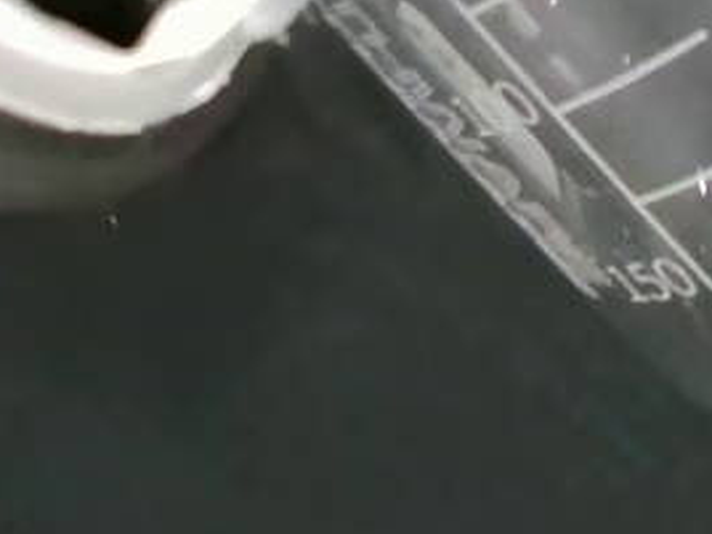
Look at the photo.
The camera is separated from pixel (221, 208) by 10.9 inches.
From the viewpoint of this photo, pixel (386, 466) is 10.9 inches away.
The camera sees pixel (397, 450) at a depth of 11.0 inches.
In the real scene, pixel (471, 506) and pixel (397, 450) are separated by 0.6 inches, point to point.
